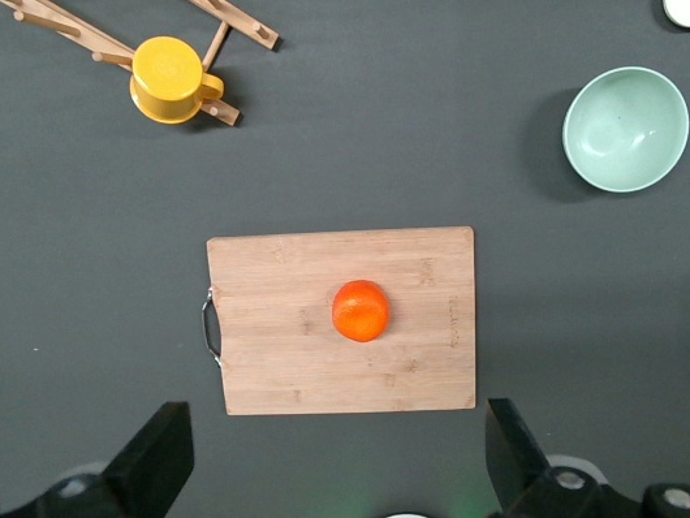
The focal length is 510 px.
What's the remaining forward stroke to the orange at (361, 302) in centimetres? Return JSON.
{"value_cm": 40.6}
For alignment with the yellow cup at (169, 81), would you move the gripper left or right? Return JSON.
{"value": "left"}
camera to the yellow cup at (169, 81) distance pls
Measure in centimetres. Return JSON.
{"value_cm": 50.0}
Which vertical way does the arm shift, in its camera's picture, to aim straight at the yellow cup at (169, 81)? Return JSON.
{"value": "up"}
